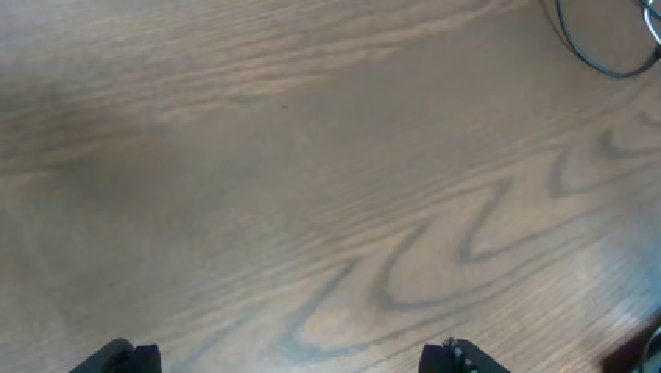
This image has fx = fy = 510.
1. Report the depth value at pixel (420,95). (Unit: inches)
About 21.7 inches.
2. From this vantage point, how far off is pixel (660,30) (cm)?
About 69.3 centimetres.
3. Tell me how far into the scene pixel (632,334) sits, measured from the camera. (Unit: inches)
About 20.5 inches.
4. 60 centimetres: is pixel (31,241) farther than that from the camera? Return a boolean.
False
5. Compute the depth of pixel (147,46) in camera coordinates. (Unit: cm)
About 48.5 centimetres.
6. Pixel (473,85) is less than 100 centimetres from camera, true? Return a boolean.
True
